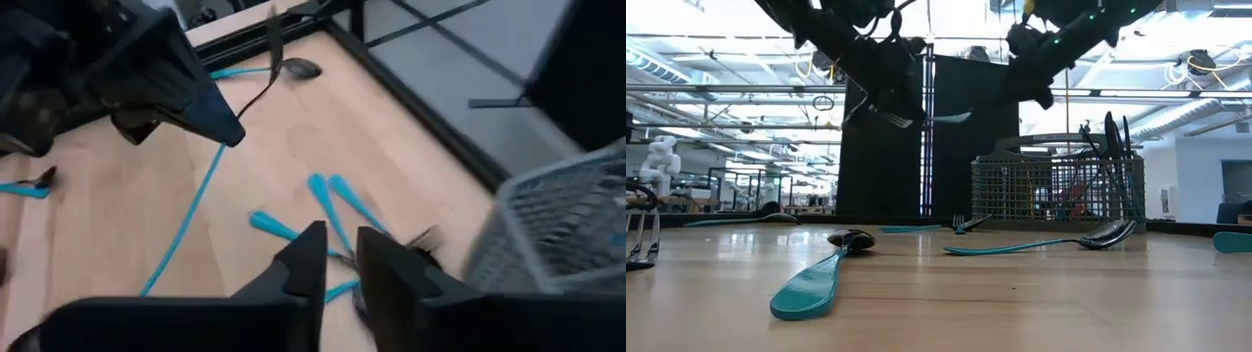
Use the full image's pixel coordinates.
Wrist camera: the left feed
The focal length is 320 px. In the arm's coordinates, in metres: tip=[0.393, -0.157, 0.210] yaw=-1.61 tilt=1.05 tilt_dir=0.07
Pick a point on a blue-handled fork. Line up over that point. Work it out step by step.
Blue-handled fork: pixel (210, 170)
Spot straight below the gripper: (375, 351)
Error right in the picture ≈ -0.191 m
Error up in the picture ≈ 0.218 m
Picture right, in the arm's axes = (cos(yaw), sin(yaw)) = (cos(-1.61), sin(-1.61)) = (-0.039, -0.999)
Picture up, in the arm's axes = (-sin(yaw), cos(yaw)) = (0.999, -0.039)
Move = error right * picture right + error up * picture up = -0.191 * (-0.039, -0.999) + 0.218 * (0.999, -0.039) = (0.225, 0.182) m
Target = tip + move = (0.393, -0.157) + (0.225, 0.182) = (0.618, 0.025) m
Distance to move = sqrt(0.225^2 + 0.182^2) = 0.289 m
Already lined up (within 0.02 m)? 0.289 >= 0.02, so no
